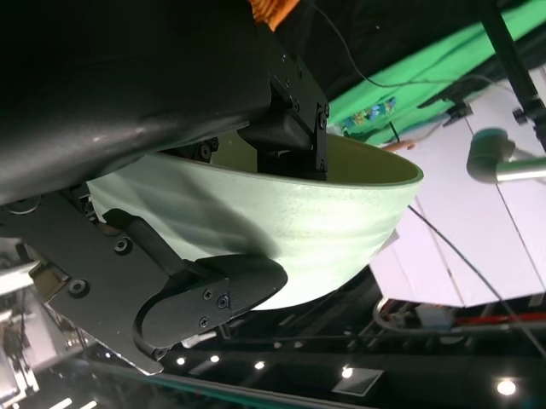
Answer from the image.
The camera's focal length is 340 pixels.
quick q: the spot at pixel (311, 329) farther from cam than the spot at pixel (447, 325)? yes
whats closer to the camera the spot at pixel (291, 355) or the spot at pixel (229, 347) Looks like the spot at pixel (291, 355).
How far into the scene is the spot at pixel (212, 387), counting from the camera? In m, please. Maybe 5.07 m.
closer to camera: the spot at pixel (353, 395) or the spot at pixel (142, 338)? The spot at pixel (142, 338) is in front.
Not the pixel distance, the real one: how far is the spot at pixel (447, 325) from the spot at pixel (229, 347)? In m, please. ~3.74 m
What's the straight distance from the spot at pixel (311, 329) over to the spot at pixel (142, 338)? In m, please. I get 6.08 m.
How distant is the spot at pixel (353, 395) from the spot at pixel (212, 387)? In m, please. My estimate is 2.21 m.
